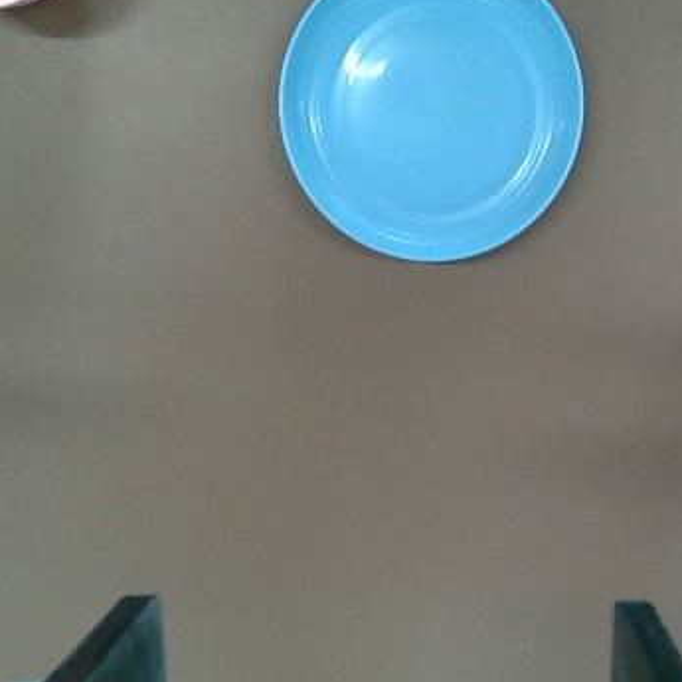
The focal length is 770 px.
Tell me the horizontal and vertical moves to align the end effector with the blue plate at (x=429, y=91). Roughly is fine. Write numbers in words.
zero centimetres right, then nineteen centimetres up
